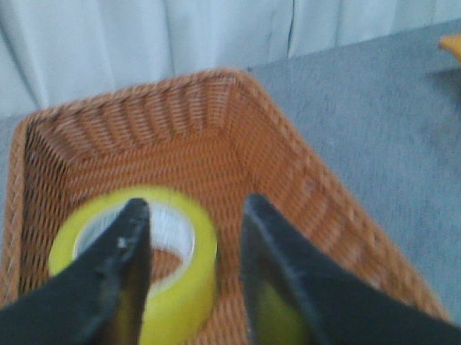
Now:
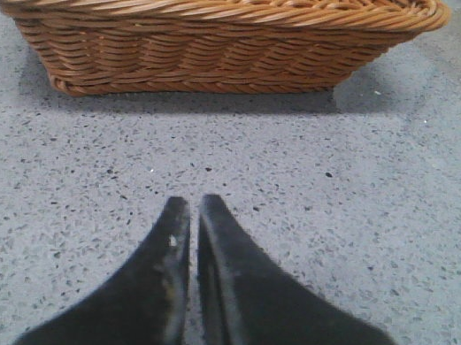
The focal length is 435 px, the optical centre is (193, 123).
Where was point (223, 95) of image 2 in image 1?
out of view
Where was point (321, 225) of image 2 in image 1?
out of view
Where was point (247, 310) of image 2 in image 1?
on the gripper
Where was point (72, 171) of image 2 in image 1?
out of view
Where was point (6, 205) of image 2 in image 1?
out of view
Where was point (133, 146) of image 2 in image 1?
out of view
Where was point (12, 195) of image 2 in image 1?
out of view
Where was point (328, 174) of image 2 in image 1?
out of view
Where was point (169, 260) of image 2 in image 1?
on the gripper
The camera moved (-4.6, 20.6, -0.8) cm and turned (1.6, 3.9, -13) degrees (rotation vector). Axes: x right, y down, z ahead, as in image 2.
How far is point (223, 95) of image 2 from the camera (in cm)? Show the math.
Same point in image 1: out of view, so can't triangulate
Estimated depth ≈ 26.0 cm
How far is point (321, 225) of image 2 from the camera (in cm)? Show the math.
Same point in image 1: out of view, so can't triangulate
Estimated depth ≈ 18.7 cm
